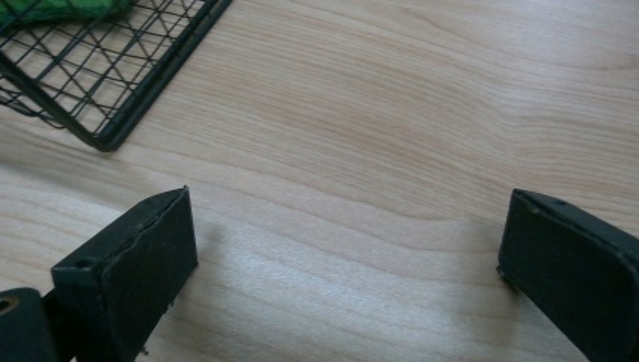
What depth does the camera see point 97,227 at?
Approximately 10.2 centimetres.
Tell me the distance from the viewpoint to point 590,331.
Approximately 6.2 centimetres.
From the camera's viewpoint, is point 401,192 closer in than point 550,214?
No.
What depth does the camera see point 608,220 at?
Approximately 10.2 centimetres.
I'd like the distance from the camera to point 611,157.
Approximately 11.3 centimetres.
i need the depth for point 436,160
Approximately 11.2 centimetres.
